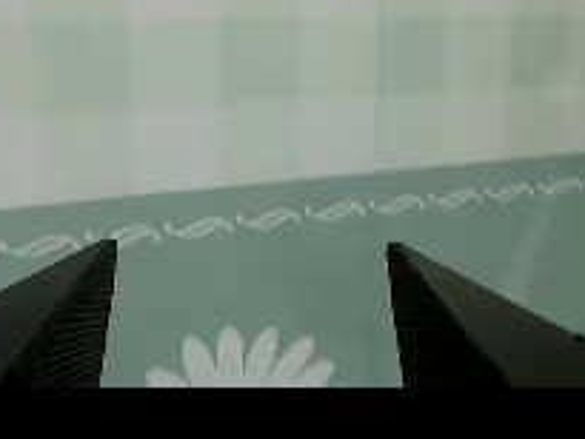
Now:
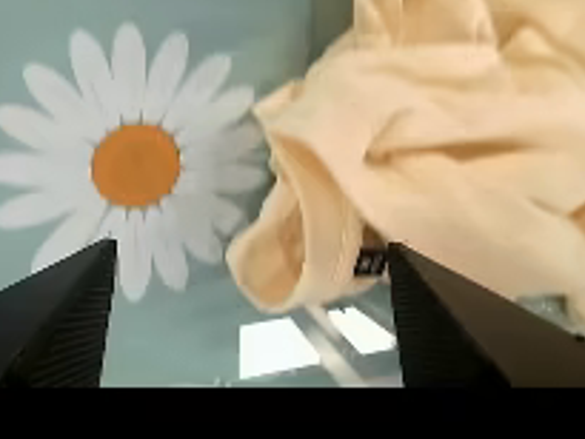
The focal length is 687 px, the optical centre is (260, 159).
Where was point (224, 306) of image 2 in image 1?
out of view
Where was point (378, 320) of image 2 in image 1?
out of view
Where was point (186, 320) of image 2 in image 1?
out of view
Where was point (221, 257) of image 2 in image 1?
out of view
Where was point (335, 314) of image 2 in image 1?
out of view
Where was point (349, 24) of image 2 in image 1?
hidden
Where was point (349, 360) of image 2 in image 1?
out of view
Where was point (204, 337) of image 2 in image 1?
out of view
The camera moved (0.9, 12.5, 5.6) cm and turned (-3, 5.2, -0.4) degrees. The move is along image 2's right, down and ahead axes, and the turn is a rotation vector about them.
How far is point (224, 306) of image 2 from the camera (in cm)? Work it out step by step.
Same point in image 1: out of view, so can't triangulate
Depth by eye ≈ 31.5 cm
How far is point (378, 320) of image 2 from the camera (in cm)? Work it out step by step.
Same point in image 1: out of view, so can't triangulate
Depth by eye ≈ 35.6 cm
